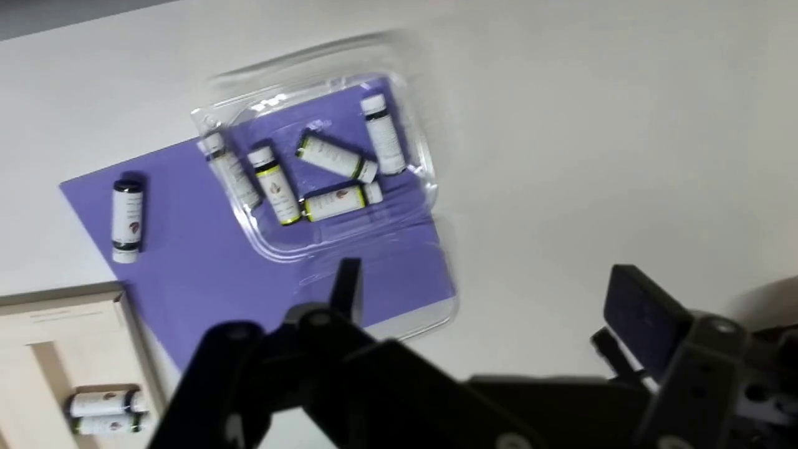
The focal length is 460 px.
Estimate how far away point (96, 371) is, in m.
0.492
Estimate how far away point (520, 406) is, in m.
0.089
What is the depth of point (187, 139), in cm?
43.4
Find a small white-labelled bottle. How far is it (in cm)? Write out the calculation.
Pixel: (381, 128)
Edges: (370, 96), (395, 174)
Apparent size = √((395 - 370)² + (174 - 96)²) = 82 px
Actual size ≈ 7.8 cm
Distance from the camera = focal length · actual size / apparent size = 460 · 7.8 / 82 = 43.8 cm
